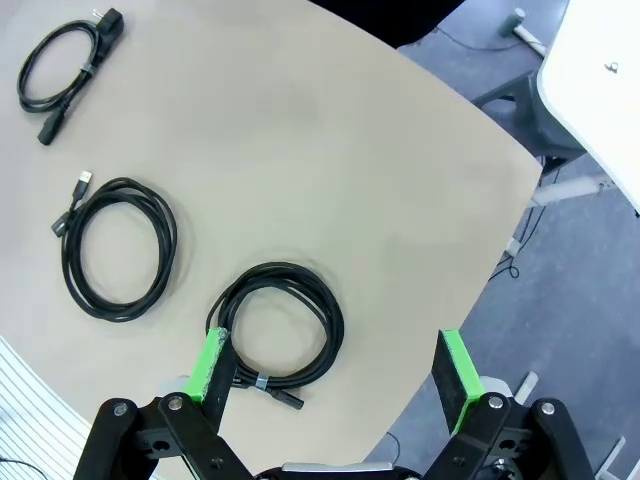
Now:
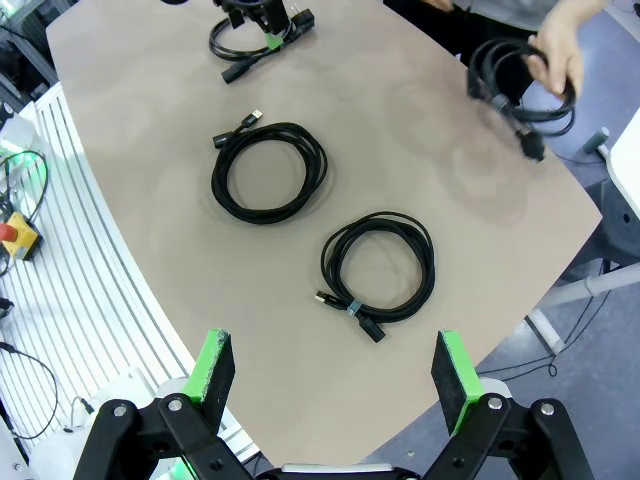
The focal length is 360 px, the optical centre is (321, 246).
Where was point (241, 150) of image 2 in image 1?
[83, 231]
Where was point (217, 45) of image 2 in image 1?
[28, 100]
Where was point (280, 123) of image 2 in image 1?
[110, 182]
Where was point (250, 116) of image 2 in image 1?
[79, 183]
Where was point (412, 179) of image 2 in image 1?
[285, 203]
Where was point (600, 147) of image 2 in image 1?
[517, 29]
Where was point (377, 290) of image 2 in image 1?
[281, 352]
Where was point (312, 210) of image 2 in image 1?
[180, 282]
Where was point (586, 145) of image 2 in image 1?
[500, 28]
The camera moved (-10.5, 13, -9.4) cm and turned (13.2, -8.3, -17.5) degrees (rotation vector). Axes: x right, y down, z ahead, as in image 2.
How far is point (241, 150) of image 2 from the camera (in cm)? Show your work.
Same point in image 1: (83, 231)
Lens distortion: too large to triangulate
Estimated depth ~ 49.1 cm
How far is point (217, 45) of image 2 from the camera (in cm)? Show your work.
Same point in image 1: (28, 100)
Lens distortion: too large to triangulate
Estimated depth ~ 53.6 cm
